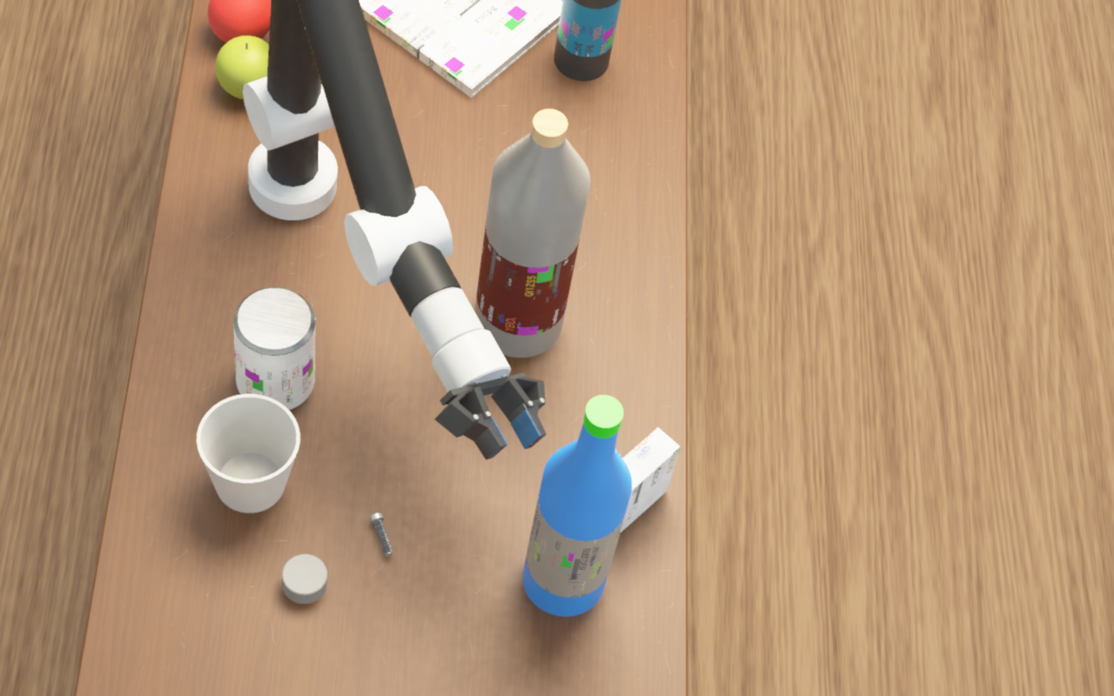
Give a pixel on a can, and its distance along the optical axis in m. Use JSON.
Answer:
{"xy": [275, 345], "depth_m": 1.866}

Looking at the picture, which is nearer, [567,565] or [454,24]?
[567,565]

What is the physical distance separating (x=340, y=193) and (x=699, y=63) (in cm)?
136.8

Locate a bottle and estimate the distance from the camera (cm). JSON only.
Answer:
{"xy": [532, 237], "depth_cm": 184.7}

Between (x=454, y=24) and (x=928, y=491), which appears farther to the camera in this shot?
(x=928, y=491)

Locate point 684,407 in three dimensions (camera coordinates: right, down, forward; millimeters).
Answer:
(123, 58, 2006)

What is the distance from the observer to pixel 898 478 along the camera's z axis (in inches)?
117.09

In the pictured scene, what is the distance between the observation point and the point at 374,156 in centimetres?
177.9

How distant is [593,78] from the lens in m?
2.212

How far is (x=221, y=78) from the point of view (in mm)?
2118

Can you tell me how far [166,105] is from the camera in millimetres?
3195

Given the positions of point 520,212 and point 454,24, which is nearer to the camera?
point 520,212

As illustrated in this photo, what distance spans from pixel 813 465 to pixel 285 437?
1253 millimetres

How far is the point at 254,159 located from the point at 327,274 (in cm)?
14.0

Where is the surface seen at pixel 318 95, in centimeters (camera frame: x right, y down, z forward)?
(-22.5, -23.9, 195.8)

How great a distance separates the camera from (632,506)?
6.212 feet

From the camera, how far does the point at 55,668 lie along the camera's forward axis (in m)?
2.687

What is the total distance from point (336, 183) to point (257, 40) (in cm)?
17.6

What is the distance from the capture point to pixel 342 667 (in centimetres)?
182.4
